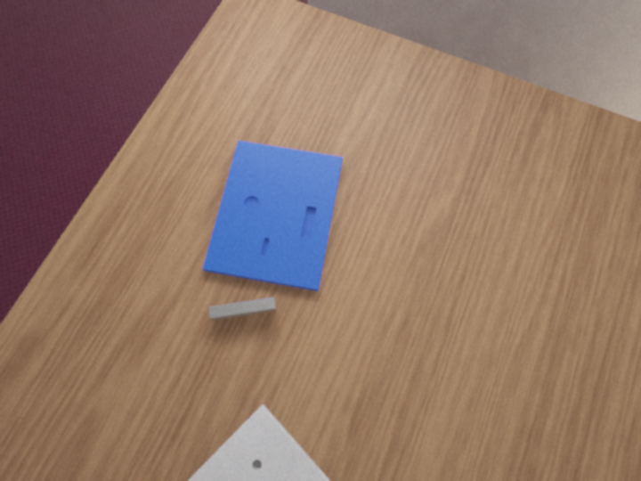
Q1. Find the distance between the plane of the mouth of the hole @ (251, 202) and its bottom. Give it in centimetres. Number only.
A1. 0.3

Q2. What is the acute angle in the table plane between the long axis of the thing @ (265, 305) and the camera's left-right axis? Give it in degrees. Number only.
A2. 8

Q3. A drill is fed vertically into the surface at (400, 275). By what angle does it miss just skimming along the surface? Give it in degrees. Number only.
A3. 90

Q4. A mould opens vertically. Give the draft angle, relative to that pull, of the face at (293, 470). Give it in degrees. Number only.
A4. 90

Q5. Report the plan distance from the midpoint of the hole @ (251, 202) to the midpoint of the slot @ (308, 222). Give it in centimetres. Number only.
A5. 6.5

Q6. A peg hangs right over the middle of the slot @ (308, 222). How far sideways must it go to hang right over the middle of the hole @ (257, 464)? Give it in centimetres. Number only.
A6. 23.2

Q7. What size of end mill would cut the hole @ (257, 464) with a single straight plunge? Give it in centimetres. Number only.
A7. 0.8

